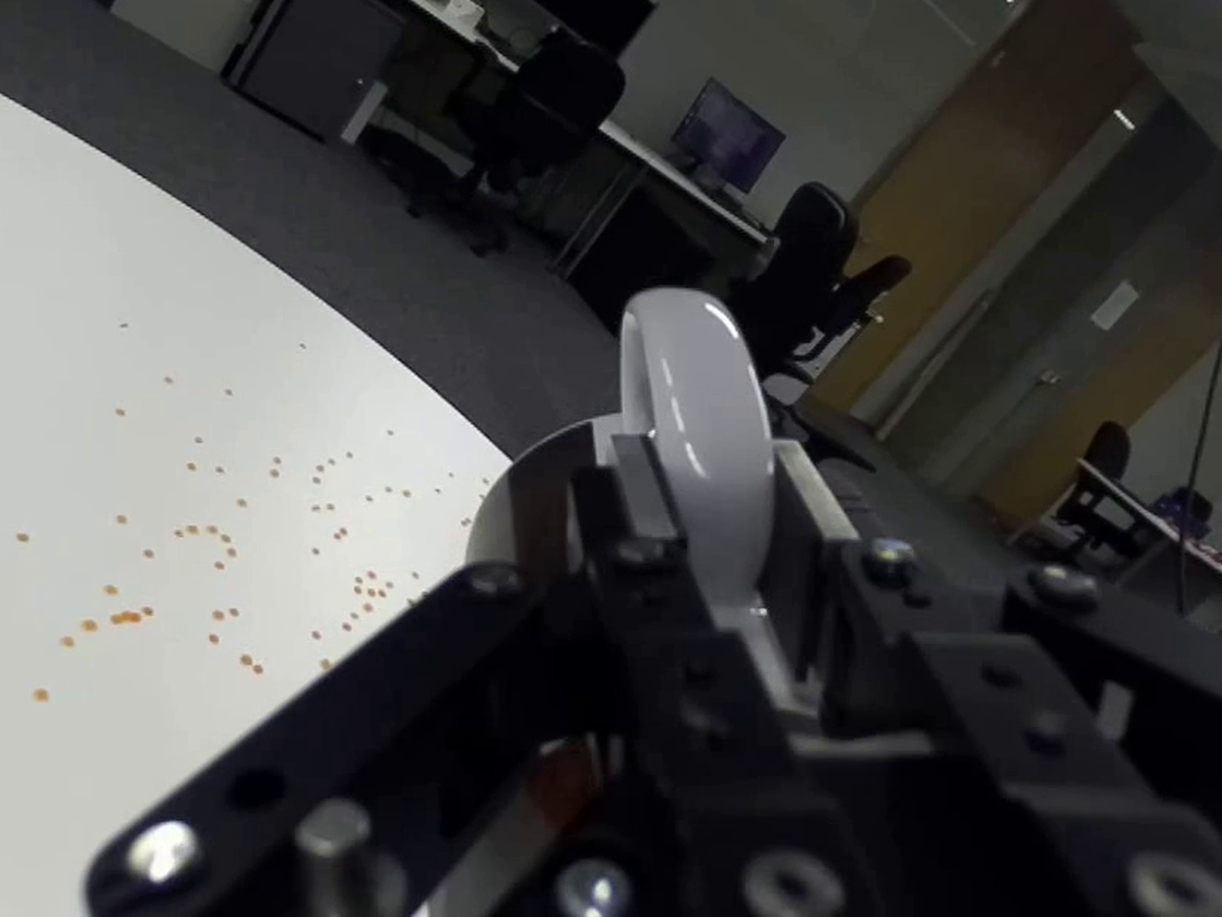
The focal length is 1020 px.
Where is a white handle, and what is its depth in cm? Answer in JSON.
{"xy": [702, 428], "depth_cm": 15.5}
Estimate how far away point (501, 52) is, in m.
4.302
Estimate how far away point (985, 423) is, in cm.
599.8
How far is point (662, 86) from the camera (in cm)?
503.3
